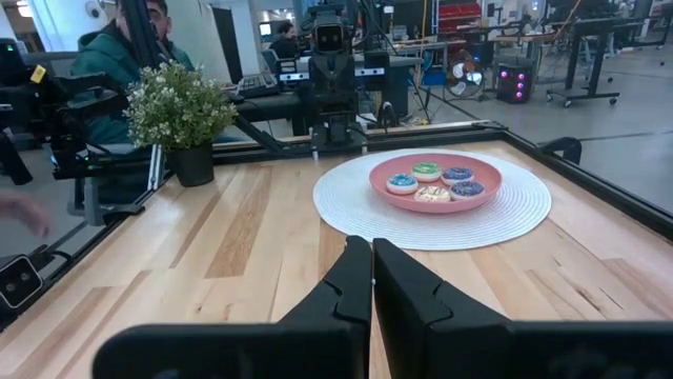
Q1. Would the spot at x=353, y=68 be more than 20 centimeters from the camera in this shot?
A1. Yes.

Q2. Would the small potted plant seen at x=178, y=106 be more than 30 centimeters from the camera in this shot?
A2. Yes.

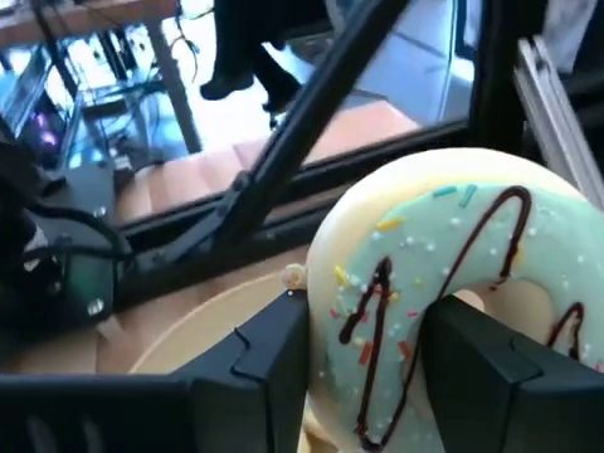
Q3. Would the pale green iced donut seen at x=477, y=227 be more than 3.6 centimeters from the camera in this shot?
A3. Yes.

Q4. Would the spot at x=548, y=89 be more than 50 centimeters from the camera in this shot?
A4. No.

